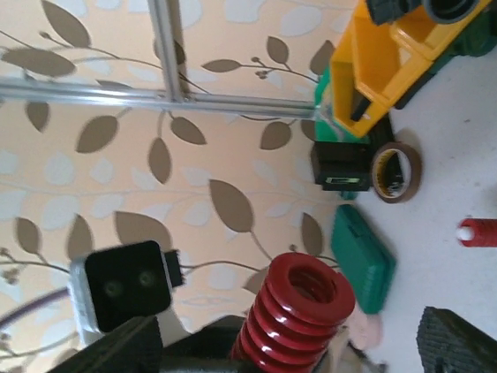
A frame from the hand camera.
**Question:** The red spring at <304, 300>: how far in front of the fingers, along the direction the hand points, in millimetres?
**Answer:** 12 mm

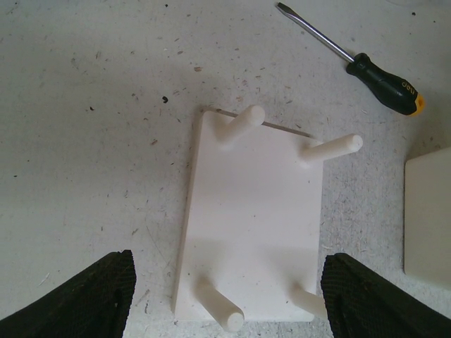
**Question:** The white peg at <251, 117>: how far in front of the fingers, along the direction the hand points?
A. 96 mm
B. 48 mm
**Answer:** A. 96 mm

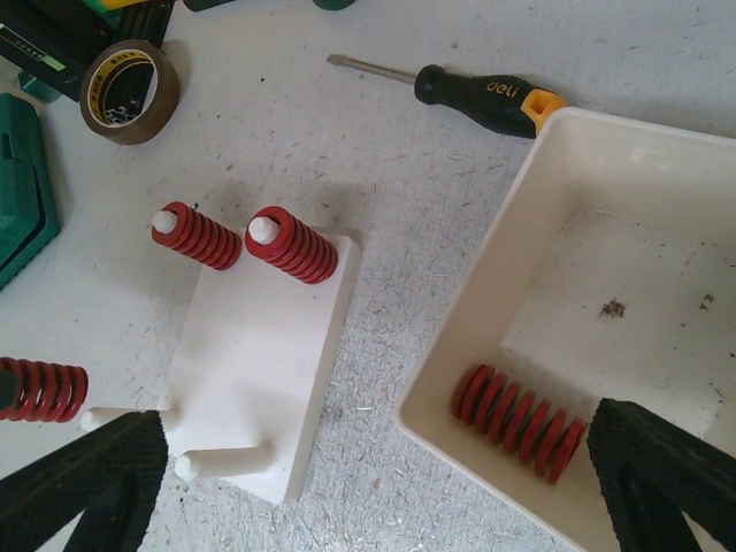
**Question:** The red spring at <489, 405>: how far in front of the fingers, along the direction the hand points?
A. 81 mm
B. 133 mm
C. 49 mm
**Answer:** A. 81 mm

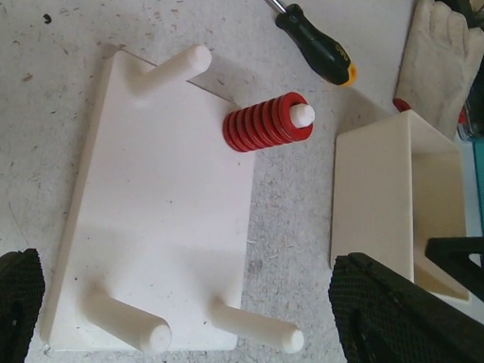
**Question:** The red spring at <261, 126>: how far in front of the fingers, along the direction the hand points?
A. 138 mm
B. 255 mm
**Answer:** A. 138 mm

